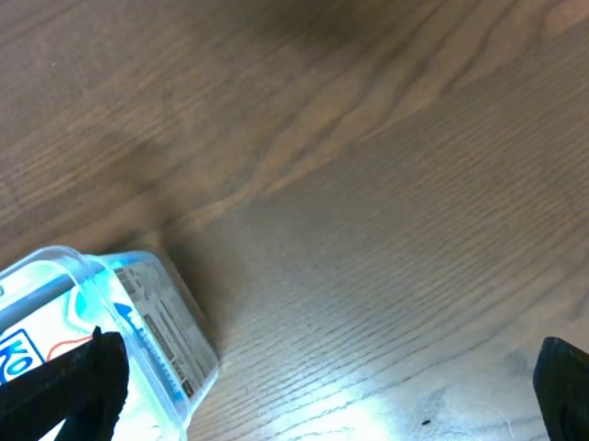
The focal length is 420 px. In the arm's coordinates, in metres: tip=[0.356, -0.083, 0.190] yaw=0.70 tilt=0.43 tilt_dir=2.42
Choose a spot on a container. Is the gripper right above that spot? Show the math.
Container: at (29, 315)
Spot straight below the gripper: (350, 267)
Gap right in the image ≈ -0.218 m
Gap up in the image ≈ -0.034 m
Image right, in the arm's axes = (cos(yaw), sin(yaw)) = (cos(0.70), sin(0.70)) = (0.765, 0.644)
Image up, in the arm's axes = (-sin(yaw), cos(yaw)) = (-0.644, 0.765)
Move = gap right × image right + gap up × image up = -0.218 × (0.765, 0.644) + (-0.034) × (-0.644, 0.765) = (-0.145, -0.166) m
New position = tip + move = (0.356, -0.083) + (-0.145, -0.166) = (0.211, -0.249) m
Distance to move = √((-0.145)² + (-0.166)²) = 0.220 m
Lined up (within 0.02 m)? 0.220 ≥ 0.02, so no
